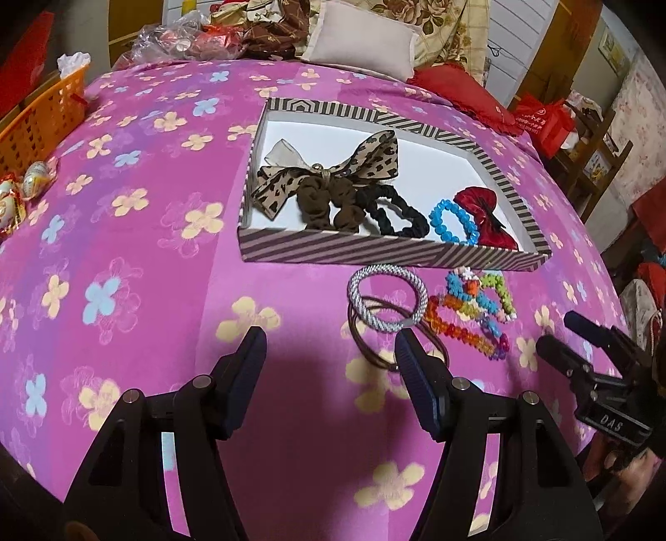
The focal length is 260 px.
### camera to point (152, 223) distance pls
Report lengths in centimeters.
Depth: 17.4 cm.

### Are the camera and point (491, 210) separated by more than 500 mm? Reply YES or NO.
NO

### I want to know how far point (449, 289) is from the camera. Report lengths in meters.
It's roughly 0.197 m from the lens.

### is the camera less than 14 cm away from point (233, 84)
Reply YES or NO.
NO

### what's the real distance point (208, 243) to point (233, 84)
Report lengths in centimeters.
Estimated: 38.4 cm.

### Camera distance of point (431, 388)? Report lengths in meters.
Its depth is about 0.074 m.

